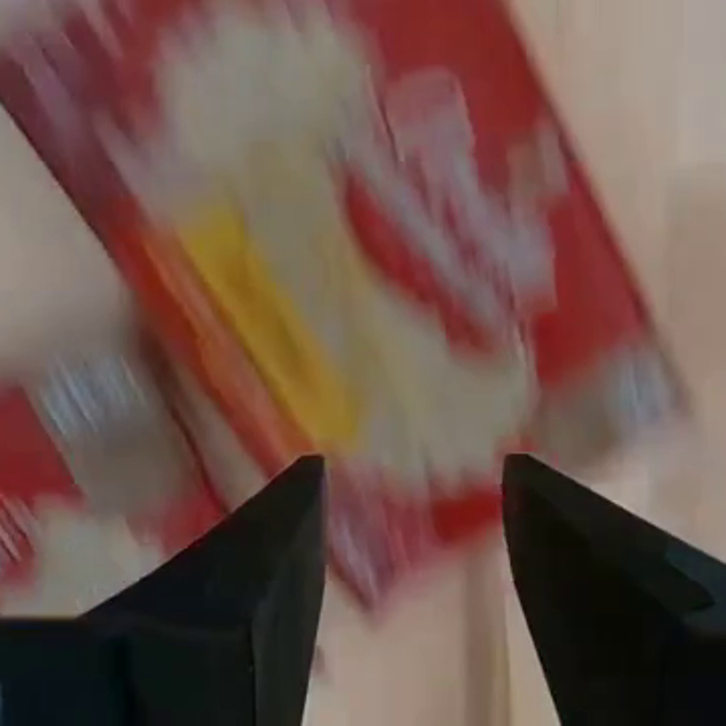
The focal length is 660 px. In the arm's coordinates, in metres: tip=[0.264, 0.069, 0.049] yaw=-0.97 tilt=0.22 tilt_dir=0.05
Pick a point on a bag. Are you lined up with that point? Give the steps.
Bag: at (323, 303)
Where the gripper would land: (381, 407)
Gap right in the image ≈ -0.015 m
Gap up in the image ≈ 0.025 m
Image right, in the arm's axes = (cos(yaw), sin(yaw)) = (cos(-0.97), sin(-0.97)) = (0.565, -0.825)
Image up, in the arm's axes = (-sin(yaw), cos(yaw)) = (0.825, 0.565)
Move = gap right * image right + gap up * image up = -0.015 * (0.565, -0.825) + 0.025 * (0.825, 0.565) = (0.012, 0.026) m
New position = tip + move = (0.264, 0.069) + (0.012, 0.026) = (0.276, 0.095) m
Length of the move = sqrt(0.012^2 + 0.026^2) = 0.029 m
Lined up (within 0.02 m)? 0.029 >= 0.02, so no
